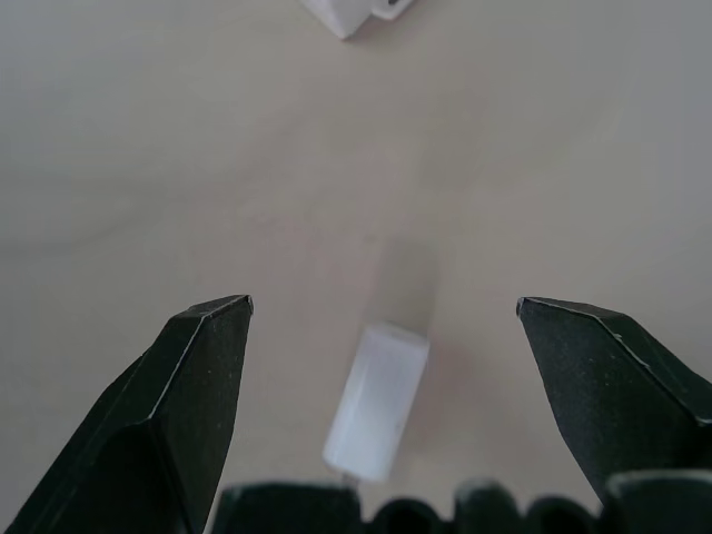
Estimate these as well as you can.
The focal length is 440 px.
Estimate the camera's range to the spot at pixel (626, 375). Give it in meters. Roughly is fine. 0.07 meters
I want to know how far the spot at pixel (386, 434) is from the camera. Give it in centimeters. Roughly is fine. 15 centimeters
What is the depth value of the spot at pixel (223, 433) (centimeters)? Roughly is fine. 8 centimeters
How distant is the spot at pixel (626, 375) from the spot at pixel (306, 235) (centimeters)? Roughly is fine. 14 centimeters
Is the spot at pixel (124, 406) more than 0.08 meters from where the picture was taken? No
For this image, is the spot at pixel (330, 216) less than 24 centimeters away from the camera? Yes
